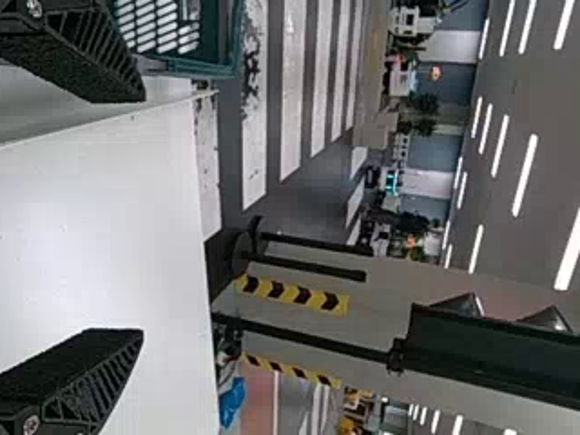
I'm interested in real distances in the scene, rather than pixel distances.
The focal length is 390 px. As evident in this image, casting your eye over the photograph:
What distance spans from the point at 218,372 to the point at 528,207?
493.2cm

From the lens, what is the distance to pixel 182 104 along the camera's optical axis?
602mm

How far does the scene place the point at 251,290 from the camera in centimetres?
277.0

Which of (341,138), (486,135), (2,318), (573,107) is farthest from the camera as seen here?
(486,135)

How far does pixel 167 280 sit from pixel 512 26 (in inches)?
414.15

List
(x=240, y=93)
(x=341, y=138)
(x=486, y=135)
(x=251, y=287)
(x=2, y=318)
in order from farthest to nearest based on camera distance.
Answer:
(x=486, y=135)
(x=341, y=138)
(x=251, y=287)
(x=240, y=93)
(x=2, y=318)

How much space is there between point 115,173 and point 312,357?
2.560 meters

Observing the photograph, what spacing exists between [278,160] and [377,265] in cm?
117.8

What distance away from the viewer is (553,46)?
5461 millimetres

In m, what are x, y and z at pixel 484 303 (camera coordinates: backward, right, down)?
(-2.622, 1.307, 0.579)

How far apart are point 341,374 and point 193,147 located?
2486 mm

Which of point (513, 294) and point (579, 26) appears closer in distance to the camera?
point (513, 294)

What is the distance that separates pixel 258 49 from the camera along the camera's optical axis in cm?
257.5

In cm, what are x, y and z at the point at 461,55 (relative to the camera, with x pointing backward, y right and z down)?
(-1346.7, 592.6, -562.9)

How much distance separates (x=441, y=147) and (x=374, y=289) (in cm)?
1293.7

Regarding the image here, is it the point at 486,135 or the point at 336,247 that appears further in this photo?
the point at 486,135

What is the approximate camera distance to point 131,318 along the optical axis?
0.556 metres

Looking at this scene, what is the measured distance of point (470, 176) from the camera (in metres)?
11.149

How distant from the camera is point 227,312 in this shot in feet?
9.011

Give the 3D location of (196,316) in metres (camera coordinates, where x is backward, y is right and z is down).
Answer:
(-0.729, -0.173, 0.183)

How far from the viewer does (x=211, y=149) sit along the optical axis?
2198 millimetres

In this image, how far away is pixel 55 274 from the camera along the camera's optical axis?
0.424 m

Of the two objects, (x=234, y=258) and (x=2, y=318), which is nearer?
(x=2, y=318)
